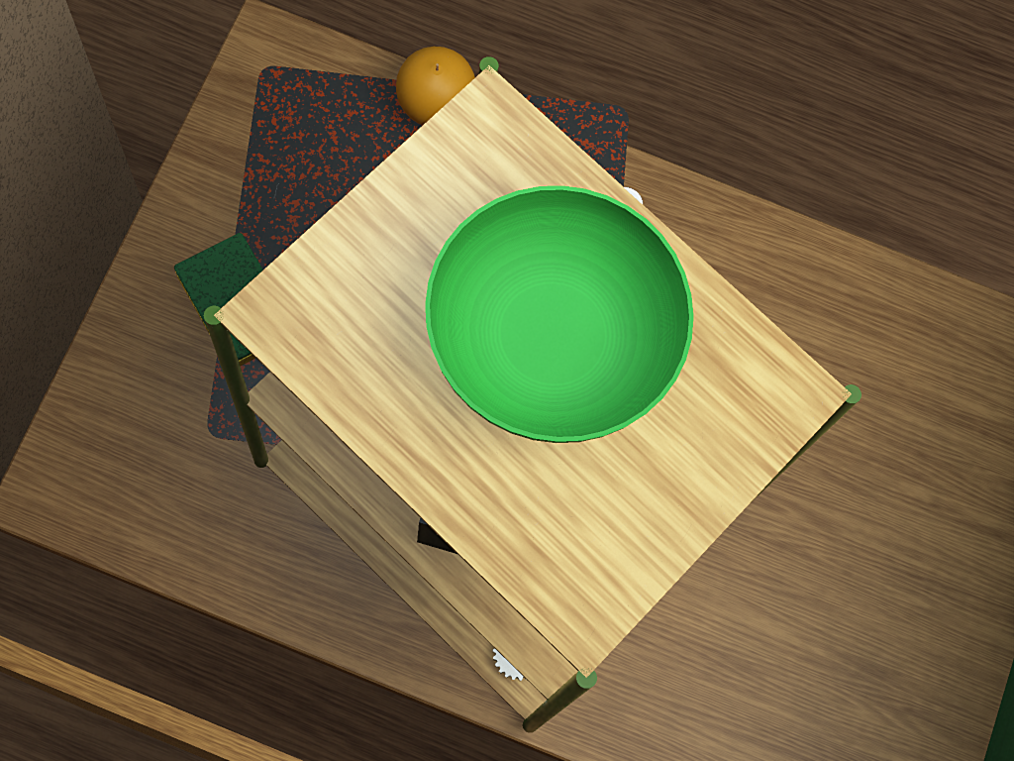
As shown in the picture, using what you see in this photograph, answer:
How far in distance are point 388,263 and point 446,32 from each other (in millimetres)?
1494

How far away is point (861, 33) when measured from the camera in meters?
2.551

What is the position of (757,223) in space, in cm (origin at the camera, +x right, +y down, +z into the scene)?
(24.7, -15.5, 156.6)

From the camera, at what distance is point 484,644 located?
56.11 inches

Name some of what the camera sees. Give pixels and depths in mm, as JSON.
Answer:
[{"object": "bowl", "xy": [558, 314], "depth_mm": 1074}]

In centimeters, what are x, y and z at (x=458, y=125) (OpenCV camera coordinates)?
(-3.4, -17.9, 111.2)

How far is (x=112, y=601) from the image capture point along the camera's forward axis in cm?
221.4

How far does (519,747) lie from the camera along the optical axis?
2.198 meters

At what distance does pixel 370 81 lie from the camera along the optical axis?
1.578 m

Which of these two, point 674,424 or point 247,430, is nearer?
point 674,424

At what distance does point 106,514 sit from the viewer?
4.720ft

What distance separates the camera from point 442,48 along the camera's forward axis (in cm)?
152.6

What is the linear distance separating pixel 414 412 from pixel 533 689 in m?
0.453

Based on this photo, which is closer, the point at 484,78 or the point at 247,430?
the point at 484,78

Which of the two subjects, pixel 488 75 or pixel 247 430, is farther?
pixel 247 430

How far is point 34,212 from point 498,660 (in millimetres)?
917

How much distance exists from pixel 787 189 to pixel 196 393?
1264 mm

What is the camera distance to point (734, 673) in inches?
56.68
